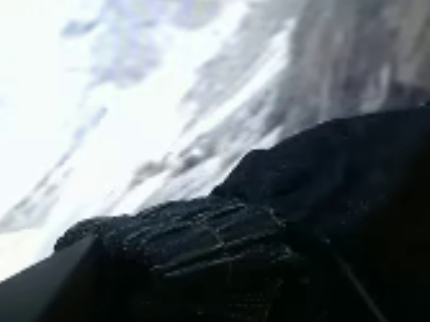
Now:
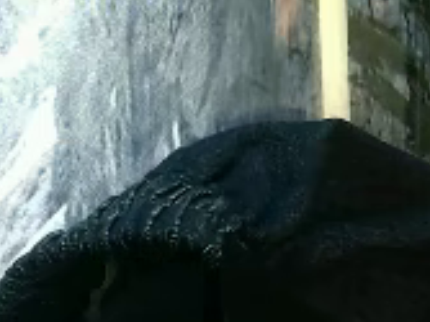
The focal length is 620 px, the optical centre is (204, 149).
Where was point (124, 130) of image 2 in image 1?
[342, 66]
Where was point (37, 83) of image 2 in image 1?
[282, 12]
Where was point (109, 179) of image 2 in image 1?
[320, 110]
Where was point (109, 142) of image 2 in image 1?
[327, 76]
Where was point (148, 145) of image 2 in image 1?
[359, 84]
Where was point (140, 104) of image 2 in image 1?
[361, 45]
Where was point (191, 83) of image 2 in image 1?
[408, 33]
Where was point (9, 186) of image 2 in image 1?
[240, 101]
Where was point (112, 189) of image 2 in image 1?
[320, 119]
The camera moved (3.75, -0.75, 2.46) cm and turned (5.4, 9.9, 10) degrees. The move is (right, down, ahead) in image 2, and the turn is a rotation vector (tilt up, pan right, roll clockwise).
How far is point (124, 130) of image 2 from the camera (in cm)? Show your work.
In image 1: (342, 66)
Lens distortion: small
Corrected for the turn = (342, 66) rotated by (-5.4, -9.9, -10) degrees = (222, 113)
Shift in x = 222 - 124 = 98 px
Pixels from centre = 222 - 204 = 18 px
Depth = (focal length * move right - pixels from centre * move ahead) / shift = (620 * 3.75 - 18 * 2.46) / 98 = (2325 - 44.28) / 98 = 2280.72 / 98 = 23.3 cm
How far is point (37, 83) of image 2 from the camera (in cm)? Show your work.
In image 1: (282, 12)
Lens distortion: small
Corrected for the turn = (282, 12) rotated by (-5.4, -9.9, -10) degrees = (155, 71)
Shift in x = 155 - 37 = 118 px
Pixels from centre = 155 - 204 = -49 px
Depth = (focal length * move right - pixels from centre * move ahead) / shift = (620 * 3.75 - (-49) * 2.46) / 118 = (2325 - (-120.54)) / 118 = 2445.54 / 118 = 20.7 cm
